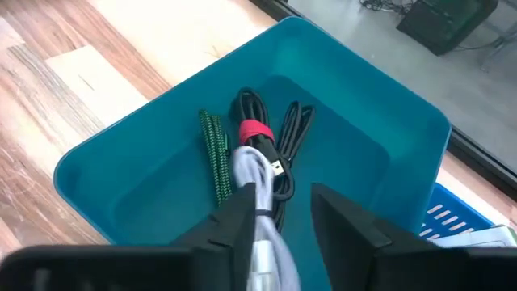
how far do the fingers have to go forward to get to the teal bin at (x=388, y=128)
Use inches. About 6.7 inches
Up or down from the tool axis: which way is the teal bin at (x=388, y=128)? Down
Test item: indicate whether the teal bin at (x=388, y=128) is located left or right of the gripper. Right
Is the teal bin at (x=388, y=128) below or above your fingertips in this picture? Above
